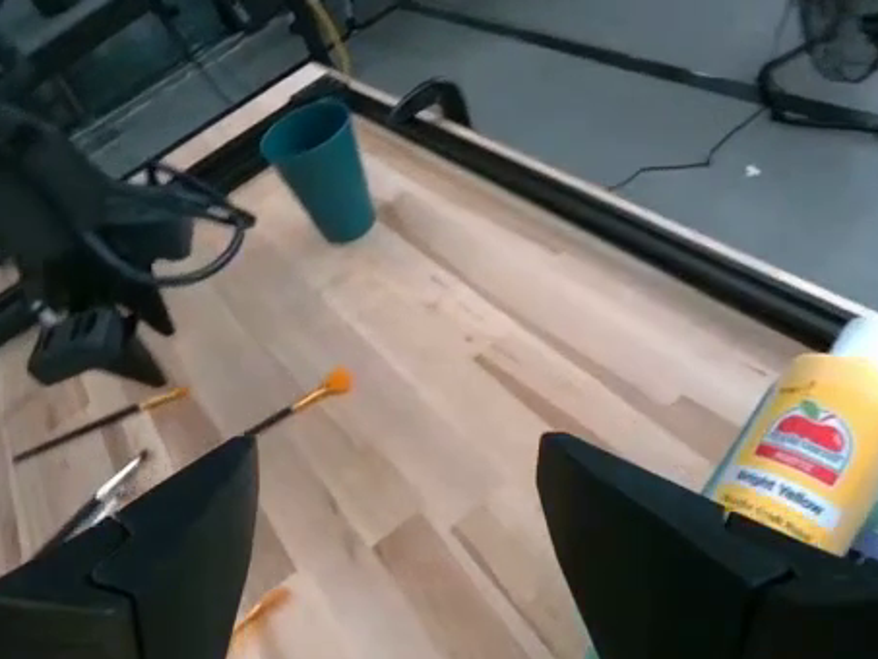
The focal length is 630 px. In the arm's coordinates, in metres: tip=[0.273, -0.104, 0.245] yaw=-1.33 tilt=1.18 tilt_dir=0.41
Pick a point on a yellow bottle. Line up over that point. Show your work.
Yellow bottle: at (799, 477)
Spot straight below the gripper: below the image
Gap right in the image: about 0.106 m
Gap up in the image: about 0.069 m
Image right, in the arm's axes = (cos(yaw), sin(yaw)) = (cos(-1.33), sin(-1.33)) = (0.238, -0.971)
Image up, in the arm's axes = (-sin(yaw), cos(yaw)) = (0.971, 0.238)
Move = gap right * image right + gap up * image up = 0.106 * (0.238, -0.971) + 0.069 * (0.971, 0.238) = (0.092, -0.087) m
Goal = tip + move = (0.273, -0.104) + (0.092, -0.087) = (0.365, -0.191) m
Distance to move = sqrt(0.092^2 + (-0.087)^2) = 0.127 m
Already lined up (within 0.02 m)? 0.127 >= 0.02, so no
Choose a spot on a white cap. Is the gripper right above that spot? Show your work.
White cap: at (877, 340)
Spot straight below the gripper: below the image
Gap right in the image: about 0.158 m
Gap up in the image: about 0.120 m
Image right, in the arm's axes = (cos(yaw), sin(yaw)) = (cos(-1.33), sin(-1.33)) = (0.238, -0.971)
Image up, in the arm's axes = (-sin(yaw), cos(yaw)) = (0.971, 0.238)
Move = gap right * image right + gap up * image up = 0.158 * (0.238, -0.971) + 0.120 * (0.971, 0.238) = (0.154, -0.125) m
Goal = tip + move = (0.273, -0.104) + (0.154, -0.125) = (0.427, -0.229) m
Distance to move = sqrt(0.154^2 + (-0.125)^2) = 0.198 m
Lined up (within 0.02 m)? 0.198 >= 0.02, so no
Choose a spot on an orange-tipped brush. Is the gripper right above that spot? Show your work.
Orange-tipped brush: at (340, 380)
Spot straight below the gripper: below the image
Gap right in the image: about -0.115 m
Gap up in the image: about 0.256 m
Image right, in the arm's axes = (cos(yaw), sin(yaw)) = (cos(-1.33), sin(-1.33)) = (0.238, -0.971)
Image up, in the arm's axes = (-sin(yaw), cos(yaw)) = (0.971, 0.238)
Move = gap right * image right + gap up * image up = -0.115 * (0.238, -0.971) + 0.256 * (0.971, 0.238) = (0.221, 0.173) m
Goal = tip + move = (0.273, -0.104) + (0.221, 0.173) = (0.494, 0.069) m
Distance to move = sqrt(0.221^2 + 0.173^2) = 0.281 m
Lined up (within 0.02 m)? 0.281 >= 0.02, so no
